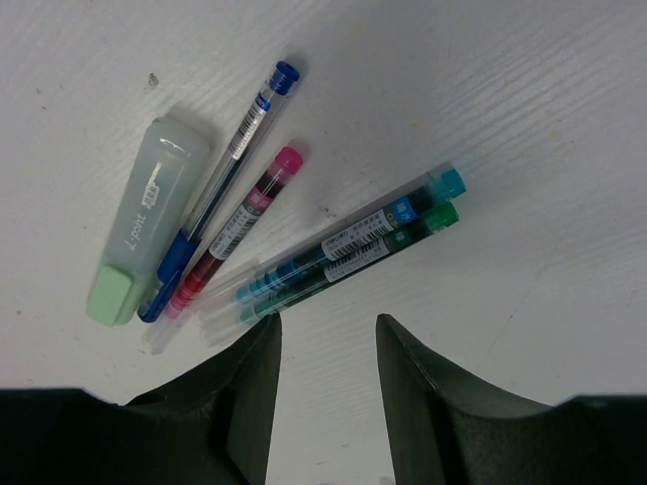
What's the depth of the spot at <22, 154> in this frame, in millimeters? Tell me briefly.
169 mm or so.
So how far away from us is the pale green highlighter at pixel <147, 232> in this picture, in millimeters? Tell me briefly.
Approximately 168 mm.
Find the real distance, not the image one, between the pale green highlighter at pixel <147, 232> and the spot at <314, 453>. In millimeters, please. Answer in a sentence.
I get 193 mm.
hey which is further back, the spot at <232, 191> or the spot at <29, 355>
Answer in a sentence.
The spot at <29, 355> is the more distant one.
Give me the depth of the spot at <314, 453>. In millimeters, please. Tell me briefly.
Around 273 mm.
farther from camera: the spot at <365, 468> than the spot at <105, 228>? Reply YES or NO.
YES
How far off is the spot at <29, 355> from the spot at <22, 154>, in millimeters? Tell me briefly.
Approximately 154 mm.
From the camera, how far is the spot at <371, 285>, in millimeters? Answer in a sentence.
I'd estimate 183 mm.
